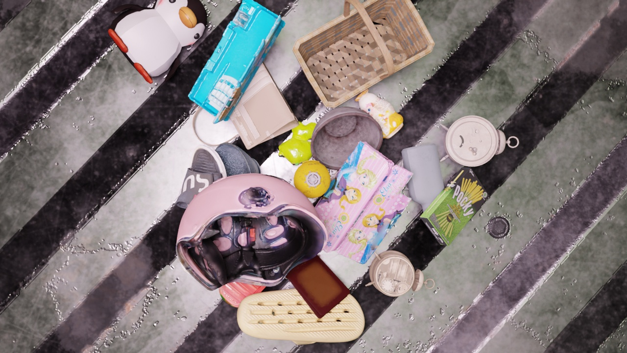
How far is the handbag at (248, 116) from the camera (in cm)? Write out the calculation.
Opposite edges: (199, 141), (281, 92)
Real span across the view ≈ 19.4 cm
Apparent span = √((281 − 199)² + (141 − 92)²) = 96 px
Focal length ≈ 450 px
Distance from the camera = focal length × real span / apparent span = 450 × 19.4 / 96 = 90.9 cm
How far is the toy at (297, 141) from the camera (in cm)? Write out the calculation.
Opposite edges: (299, 122), (299, 164)
Real span across the view ≈ 8.7 cm
Apparent span = 164 − 122 = 42 px
Distance from the camera = focal length × real span / apparent span = 450 × 8.7 / 42 = 93.2 cm
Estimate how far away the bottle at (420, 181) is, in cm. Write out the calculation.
Opposite edges: (412, 146), (425, 210)
Real span across the view ≈ 13.5 cm
Apparent span = √((425 − 412)² + (210 − 146)²) = 65 px
Distance from the camera = focal length × real span / apparent span = 450 × 13.5 / 65 = 93.5 cm
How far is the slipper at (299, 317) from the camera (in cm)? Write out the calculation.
Opposite edges: (237, 310), (364, 324)
Real span across the view ≈ 25.8 cm
Apparent span = √((364 − 237)² + (324 − 310)²) = 128 px
Distance from the camera = focal length × real span / apparent span = 450 × 25.8 / 128 = 90.7 cm
